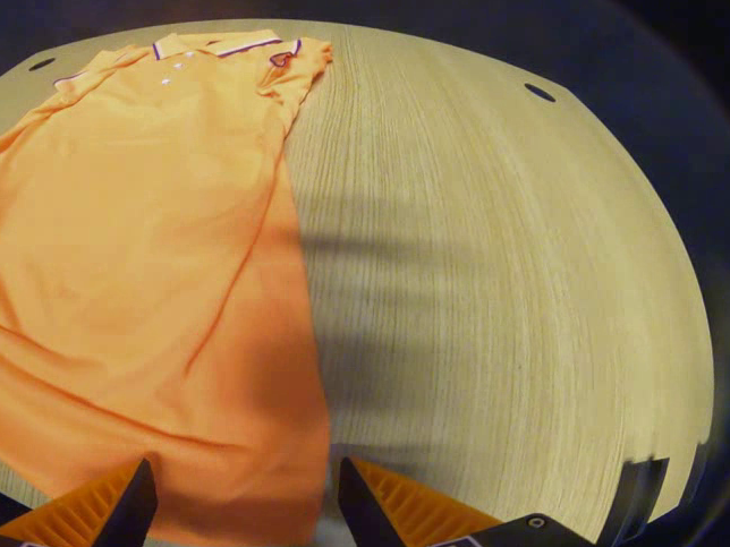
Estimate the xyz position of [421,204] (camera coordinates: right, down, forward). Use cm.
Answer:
(3.9, -5.1, 23.8)

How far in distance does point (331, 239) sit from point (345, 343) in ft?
0.227

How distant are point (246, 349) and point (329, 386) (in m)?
0.044

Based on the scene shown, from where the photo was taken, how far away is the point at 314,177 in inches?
9.21

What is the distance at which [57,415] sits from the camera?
11.0cm

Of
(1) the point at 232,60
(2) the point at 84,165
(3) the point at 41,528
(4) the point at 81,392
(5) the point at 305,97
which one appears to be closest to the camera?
(3) the point at 41,528

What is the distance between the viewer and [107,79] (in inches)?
10.97

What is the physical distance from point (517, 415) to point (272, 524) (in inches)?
5.42

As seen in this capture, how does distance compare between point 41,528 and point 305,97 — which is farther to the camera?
point 305,97

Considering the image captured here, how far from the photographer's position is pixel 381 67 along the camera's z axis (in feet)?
1.222

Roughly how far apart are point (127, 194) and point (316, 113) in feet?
0.566

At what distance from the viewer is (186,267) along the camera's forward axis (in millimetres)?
170

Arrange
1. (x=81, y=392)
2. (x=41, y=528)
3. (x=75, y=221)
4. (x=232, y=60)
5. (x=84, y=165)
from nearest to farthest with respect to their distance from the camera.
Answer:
(x=41, y=528) < (x=81, y=392) < (x=75, y=221) < (x=84, y=165) < (x=232, y=60)

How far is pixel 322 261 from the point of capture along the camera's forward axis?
19.7 cm

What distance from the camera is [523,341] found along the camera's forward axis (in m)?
0.197

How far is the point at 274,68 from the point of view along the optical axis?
27.2 cm

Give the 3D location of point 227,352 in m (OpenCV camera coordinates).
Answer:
(-0.062, 0.041, 0.154)

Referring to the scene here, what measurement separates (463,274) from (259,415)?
0.143m

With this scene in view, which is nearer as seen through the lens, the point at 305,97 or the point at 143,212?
the point at 143,212

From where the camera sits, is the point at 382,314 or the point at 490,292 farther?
the point at 490,292

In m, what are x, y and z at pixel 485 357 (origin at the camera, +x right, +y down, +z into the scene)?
(0.068, 0.047, 0.186)

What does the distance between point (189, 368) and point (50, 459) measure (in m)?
0.090

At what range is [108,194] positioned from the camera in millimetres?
186
